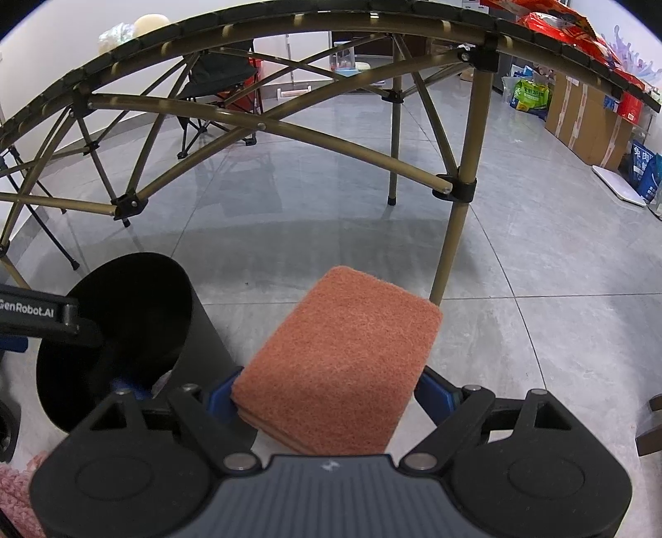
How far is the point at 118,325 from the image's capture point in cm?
34.5

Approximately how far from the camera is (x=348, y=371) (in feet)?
0.385

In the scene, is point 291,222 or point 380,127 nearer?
point 291,222

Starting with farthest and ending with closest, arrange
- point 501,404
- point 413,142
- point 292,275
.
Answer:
point 413,142, point 292,275, point 501,404

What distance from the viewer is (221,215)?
790mm

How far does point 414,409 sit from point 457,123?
141.0 cm

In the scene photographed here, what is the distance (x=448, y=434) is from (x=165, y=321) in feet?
1.367

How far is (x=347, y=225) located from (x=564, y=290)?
572 millimetres

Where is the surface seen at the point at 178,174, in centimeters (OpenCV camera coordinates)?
(-17.0, -13.7, 28.8)

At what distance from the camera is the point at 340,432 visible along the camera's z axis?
0.331 ft

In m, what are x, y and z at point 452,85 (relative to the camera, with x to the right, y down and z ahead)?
(0.980, -1.746, 1.928)

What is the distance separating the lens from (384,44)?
2.803 meters

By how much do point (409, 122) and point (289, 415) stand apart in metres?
1.448

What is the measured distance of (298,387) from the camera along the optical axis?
0.367 feet

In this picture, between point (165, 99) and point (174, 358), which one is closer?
point (165, 99)

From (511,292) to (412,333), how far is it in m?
0.587

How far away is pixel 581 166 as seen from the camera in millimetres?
1073

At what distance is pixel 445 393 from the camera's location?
102mm

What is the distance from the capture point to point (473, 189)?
288 mm

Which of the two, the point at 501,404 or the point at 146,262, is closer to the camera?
the point at 501,404

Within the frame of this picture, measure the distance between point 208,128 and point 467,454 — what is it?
1666mm

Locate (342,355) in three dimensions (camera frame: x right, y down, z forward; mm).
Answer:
(4, 22, 122)

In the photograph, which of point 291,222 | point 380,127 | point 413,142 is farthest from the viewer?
point 380,127
